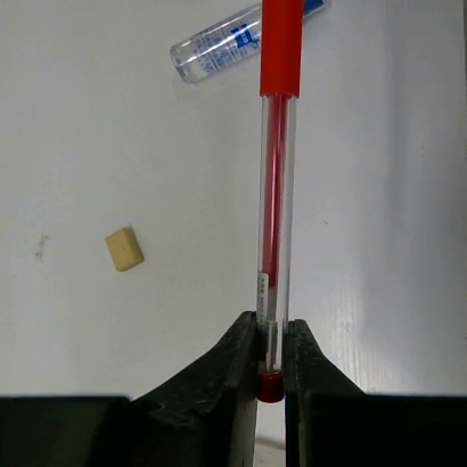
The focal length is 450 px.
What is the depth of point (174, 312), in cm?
38.7
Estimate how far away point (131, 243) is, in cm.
39.2
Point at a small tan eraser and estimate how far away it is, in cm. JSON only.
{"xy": [125, 253], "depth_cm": 38.9}
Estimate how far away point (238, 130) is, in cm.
37.6
